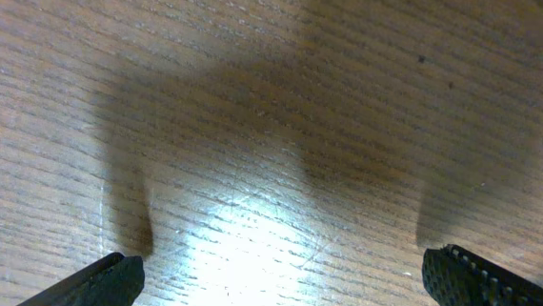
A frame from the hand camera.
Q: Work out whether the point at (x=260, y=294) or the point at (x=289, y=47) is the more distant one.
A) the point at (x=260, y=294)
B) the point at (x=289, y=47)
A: A)
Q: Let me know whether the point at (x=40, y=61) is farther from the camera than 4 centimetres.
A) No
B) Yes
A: B)
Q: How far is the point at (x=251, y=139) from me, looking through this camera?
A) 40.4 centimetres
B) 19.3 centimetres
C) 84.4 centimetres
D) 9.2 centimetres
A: D)
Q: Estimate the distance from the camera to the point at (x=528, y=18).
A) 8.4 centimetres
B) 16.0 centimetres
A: A)
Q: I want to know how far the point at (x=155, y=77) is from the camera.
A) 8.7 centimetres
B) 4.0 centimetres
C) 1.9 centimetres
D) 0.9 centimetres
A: A)
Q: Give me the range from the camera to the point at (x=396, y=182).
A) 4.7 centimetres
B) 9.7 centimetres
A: B)
